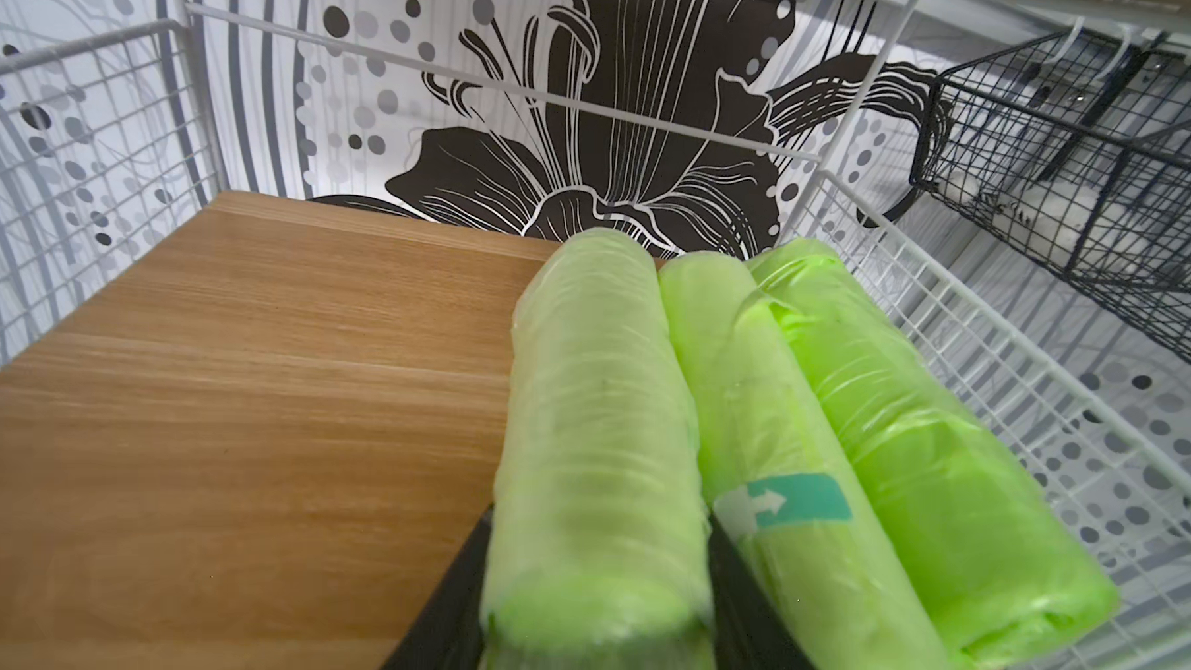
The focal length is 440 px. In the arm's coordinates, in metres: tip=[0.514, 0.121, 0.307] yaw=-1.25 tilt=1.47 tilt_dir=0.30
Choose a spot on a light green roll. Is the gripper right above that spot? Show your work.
Light green roll: pixel (594, 426)
Going straight down, the gripper lands at: (599, 527)
Offset right in the image ≈ -0.008 m
Offset up in the image ≈ 0.003 m
Image right, in the arm's axes = (cos(yaw), sin(yaw)) = (cos(-1.25), sin(-1.25)) = (0.315, -0.949)
Image up, in the arm's axes = (-sin(yaw), cos(yaw)) = (0.949, 0.315)
Move = offset right · image right + offset up · image up = -0.008 · (0.315, -0.949) + 0.003 · (0.949, 0.315) = (0.000, 0.009) m
New position = tip + move = (0.514, 0.121) + (0.000, 0.009) = (0.514, 0.130) m
Distance to move = √(0.000² + 0.009²) = 0.009 m
Lined up (within 0.02 m)? 0.009 < 0.02, so yes
